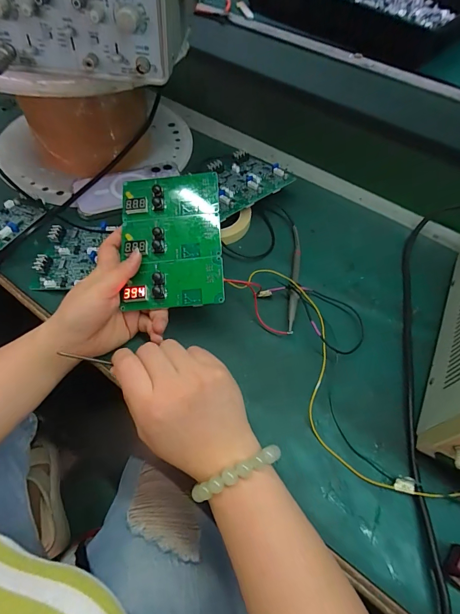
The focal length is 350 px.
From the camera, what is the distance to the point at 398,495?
0.303 meters

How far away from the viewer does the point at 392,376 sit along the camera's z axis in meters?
0.361

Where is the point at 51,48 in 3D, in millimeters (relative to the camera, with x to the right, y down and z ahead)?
(-162, -235, 313)

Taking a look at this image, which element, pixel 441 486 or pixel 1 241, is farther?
pixel 1 241

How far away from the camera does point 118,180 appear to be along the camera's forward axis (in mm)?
492

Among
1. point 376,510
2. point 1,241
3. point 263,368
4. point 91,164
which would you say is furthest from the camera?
point 91,164

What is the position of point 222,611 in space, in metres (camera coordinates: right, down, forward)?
(-0.008, 0.337, 0.382)

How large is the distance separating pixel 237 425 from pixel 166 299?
0.144 meters

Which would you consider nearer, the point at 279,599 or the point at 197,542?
the point at 279,599

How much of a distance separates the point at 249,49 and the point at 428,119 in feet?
1.449

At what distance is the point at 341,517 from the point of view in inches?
11.55

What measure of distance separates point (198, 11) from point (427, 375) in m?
1.035

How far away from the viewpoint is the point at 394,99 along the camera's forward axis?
0.748 meters

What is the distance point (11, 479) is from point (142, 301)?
0.893 feet

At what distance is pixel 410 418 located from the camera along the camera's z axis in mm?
339

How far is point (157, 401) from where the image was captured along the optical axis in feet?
0.808

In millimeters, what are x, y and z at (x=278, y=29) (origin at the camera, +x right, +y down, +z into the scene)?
(122, -696, 866)

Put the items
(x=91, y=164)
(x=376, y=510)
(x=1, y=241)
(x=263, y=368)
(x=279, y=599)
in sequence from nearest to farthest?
(x=279, y=599) < (x=376, y=510) < (x=263, y=368) < (x=1, y=241) < (x=91, y=164)

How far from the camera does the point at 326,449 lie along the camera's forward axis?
324 mm

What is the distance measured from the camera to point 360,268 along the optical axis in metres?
0.443

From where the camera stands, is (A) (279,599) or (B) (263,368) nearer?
(A) (279,599)

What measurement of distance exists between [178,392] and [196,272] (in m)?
0.141

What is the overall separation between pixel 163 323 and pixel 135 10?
268 millimetres
